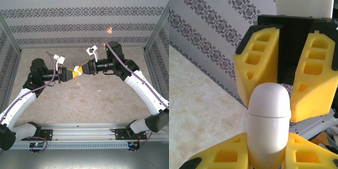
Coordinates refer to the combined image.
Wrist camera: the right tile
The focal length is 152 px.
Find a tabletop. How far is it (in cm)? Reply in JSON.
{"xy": [180, 109], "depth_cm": 49.2}
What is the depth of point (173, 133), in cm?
42.4
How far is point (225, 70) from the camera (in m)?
0.78
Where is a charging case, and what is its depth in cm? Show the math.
Pixel: (269, 124)
Endpoints: (248, 126), (289, 128)
Span in pixels = √((289 − 248)² + (128 − 126)²) = 41 px
True span ≈ 2.0 cm
Distance = focal length × true span / span in pixels = 152 × 2.0 / 41 = 7.4 cm
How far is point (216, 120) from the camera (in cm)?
56.8
